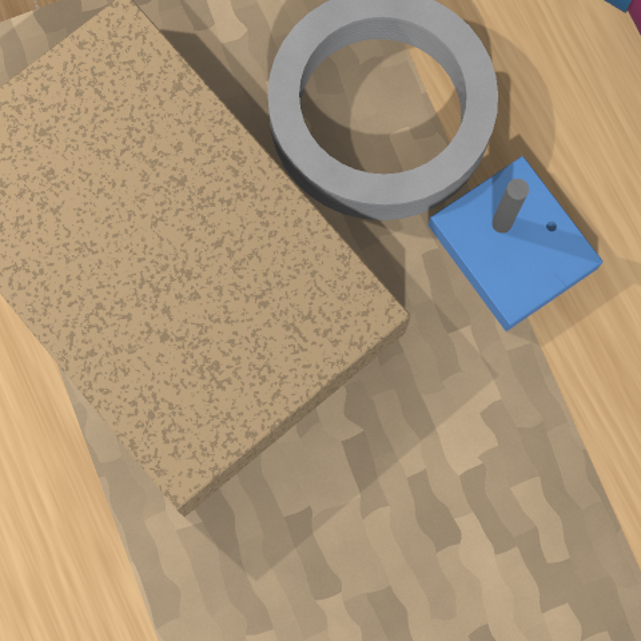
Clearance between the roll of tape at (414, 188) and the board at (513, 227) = 5 millimetres
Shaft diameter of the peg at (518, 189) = 9 millimetres
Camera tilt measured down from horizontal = 77°
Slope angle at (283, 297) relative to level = 0°
